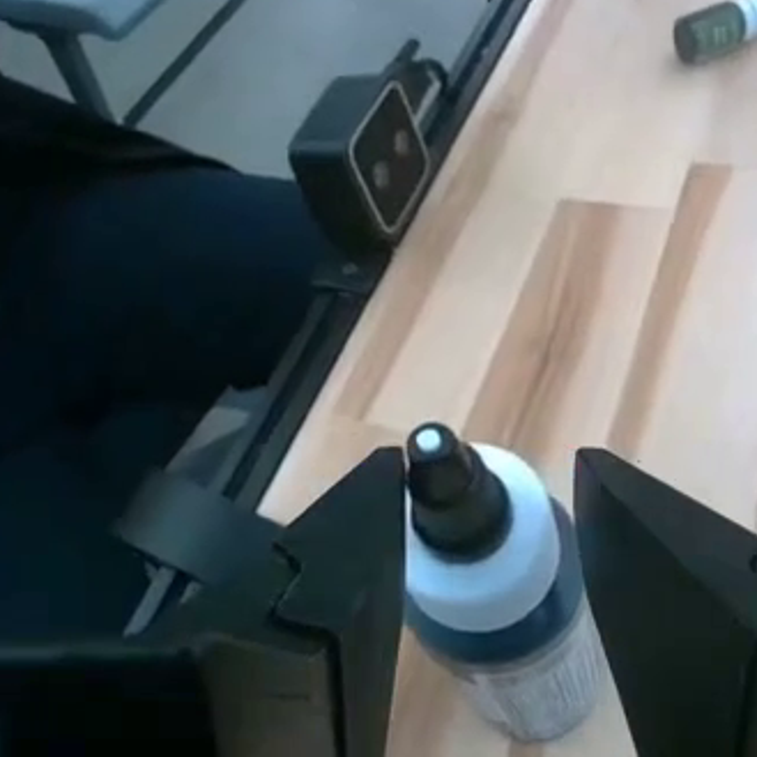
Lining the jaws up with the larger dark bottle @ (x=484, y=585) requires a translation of 0.0 in to the left and 0.7 in down.
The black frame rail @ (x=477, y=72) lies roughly 11.1 in from the fingertips.
